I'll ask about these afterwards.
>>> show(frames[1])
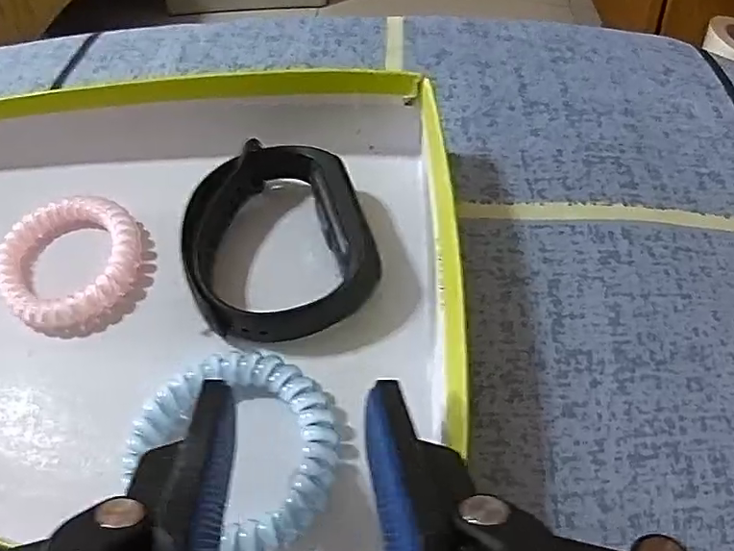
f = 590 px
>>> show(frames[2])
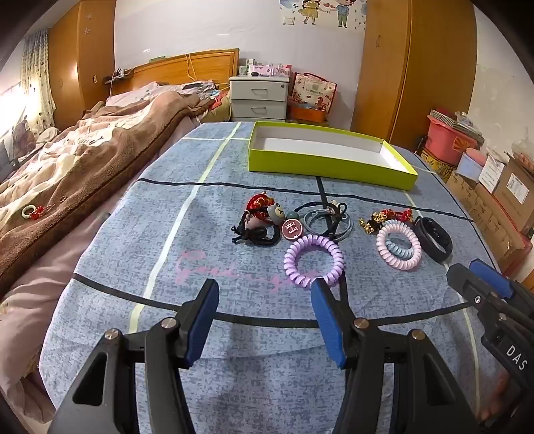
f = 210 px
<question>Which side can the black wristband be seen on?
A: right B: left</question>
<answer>A</answer>
